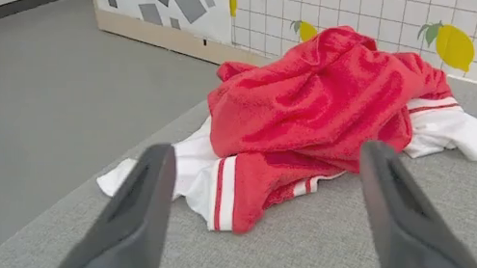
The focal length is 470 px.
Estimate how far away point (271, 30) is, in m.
1.21
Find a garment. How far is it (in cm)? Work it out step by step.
Position in the image: (308, 114)
Endpoints: (305, 43), (345, 174)
Span in the image = √((345 - 305)² + (174 - 43)²) = 137 px
Actual span ≈ 10.3 cm
Depth = focal length × actual span / span in the image = 470 × 10.3 / 137 = 35.3 cm
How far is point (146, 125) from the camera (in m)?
1.12
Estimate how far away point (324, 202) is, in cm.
32.9
